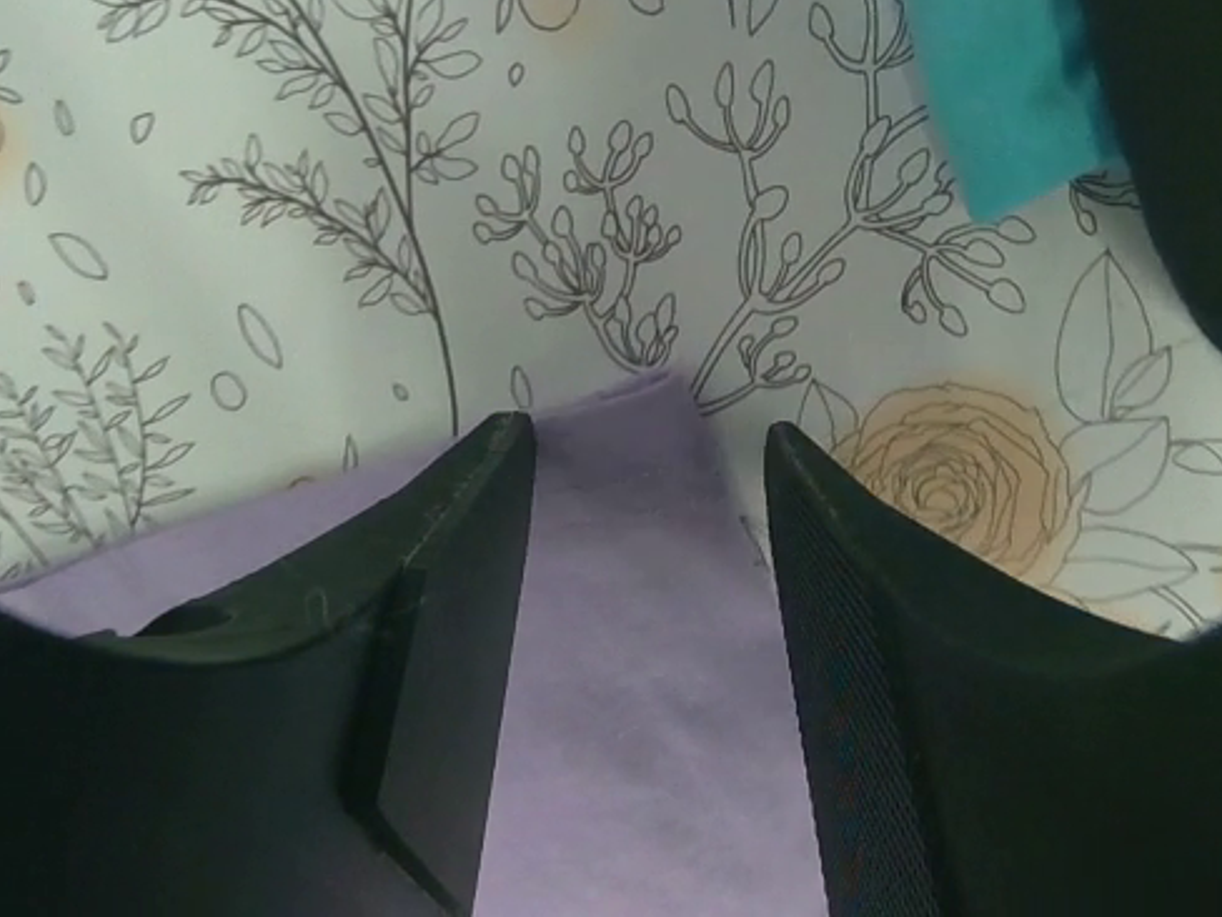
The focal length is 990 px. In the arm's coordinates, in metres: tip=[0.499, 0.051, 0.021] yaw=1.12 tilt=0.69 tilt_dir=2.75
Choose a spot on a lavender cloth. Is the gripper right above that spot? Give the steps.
Lavender cloth: at (649, 792)
Spot straight below the gripper: (642, 433)
Offset right in the image: about 0.001 m
Offset up in the image: about -0.066 m
Image right, in the arm's axes = (cos(yaw), sin(yaw)) = (cos(1.12), sin(1.12)) = (0.436, 0.900)
Image up, in the arm's axes = (-sin(yaw), cos(yaw)) = (-0.900, 0.436)
Move = offset right * image right + offset up * image up = 0.001 * (0.436, 0.900) + (-0.066) * (-0.900, 0.436) = (0.060, -0.028) m
Target = tip + move = (0.499, 0.051) + (0.060, -0.028) = (0.559, 0.023) m
Distance to move = sqrt(0.060^2 + (-0.028)^2) = 0.066 m
Lined up (within 0.02 m)? 0.066 >= 0.02, so no
